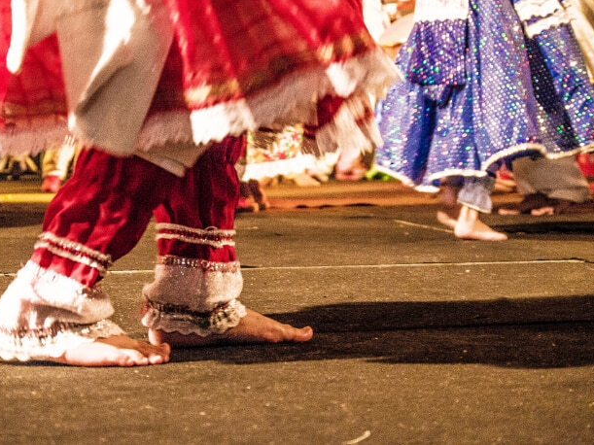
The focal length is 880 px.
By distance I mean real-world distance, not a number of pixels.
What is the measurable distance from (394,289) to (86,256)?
0.86m

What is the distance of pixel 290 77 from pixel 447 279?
1024mm

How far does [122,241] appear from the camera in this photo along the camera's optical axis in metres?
1.29

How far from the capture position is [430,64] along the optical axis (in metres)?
2.92

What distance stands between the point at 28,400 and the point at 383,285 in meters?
1.06

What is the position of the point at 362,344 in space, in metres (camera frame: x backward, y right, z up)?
(-1.44, 0.11, -0.20)

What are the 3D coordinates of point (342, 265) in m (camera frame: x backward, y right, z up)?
(-2.30, 0.12, -0.11)

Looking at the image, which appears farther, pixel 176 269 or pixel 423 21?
pixel 423 21

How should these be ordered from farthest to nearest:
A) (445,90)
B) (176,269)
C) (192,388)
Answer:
(445,90)
(176,269)
(192,388)

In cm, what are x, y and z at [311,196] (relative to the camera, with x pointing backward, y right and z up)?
(-505, 8, 15)

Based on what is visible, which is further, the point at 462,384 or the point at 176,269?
the point at 176,269

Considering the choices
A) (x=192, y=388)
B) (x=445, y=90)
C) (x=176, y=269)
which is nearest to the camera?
(x=192, y=388)

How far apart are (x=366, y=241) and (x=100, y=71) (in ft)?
5.85

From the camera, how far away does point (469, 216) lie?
2924mm

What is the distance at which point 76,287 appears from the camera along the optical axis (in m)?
1.26

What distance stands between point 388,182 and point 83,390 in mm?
5715

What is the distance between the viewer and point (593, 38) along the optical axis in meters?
3.52

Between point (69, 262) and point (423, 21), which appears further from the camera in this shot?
point (423, 21)

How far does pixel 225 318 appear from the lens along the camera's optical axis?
144 cm

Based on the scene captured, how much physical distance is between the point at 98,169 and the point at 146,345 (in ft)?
0.92

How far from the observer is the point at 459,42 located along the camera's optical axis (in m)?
2.88

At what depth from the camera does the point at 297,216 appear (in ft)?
12.4

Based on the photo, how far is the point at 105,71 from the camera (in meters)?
1.17
